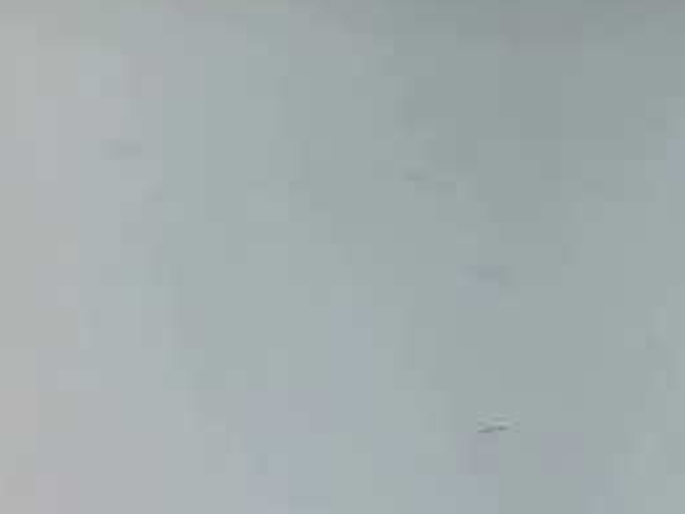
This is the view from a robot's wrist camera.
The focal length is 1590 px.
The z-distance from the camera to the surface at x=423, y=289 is 13.4 inches.
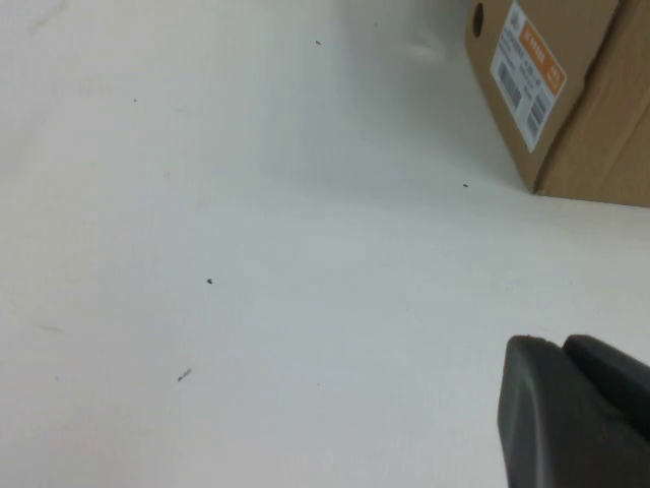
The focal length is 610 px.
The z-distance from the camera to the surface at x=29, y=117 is 13.5 inches.
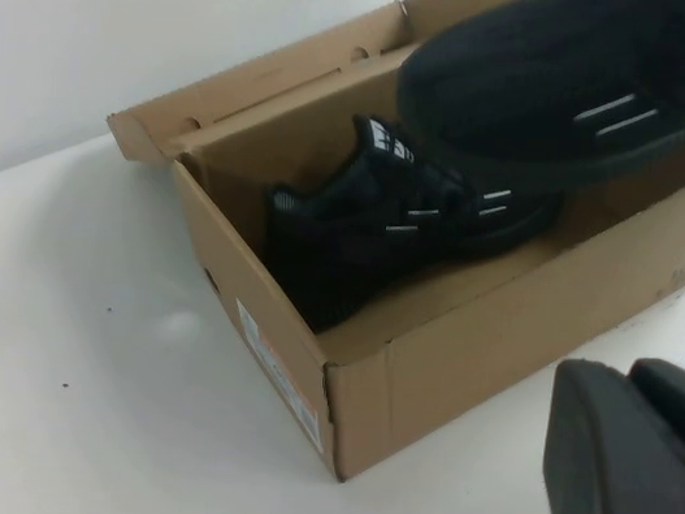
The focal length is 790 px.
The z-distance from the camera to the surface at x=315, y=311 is 22.1 inches.
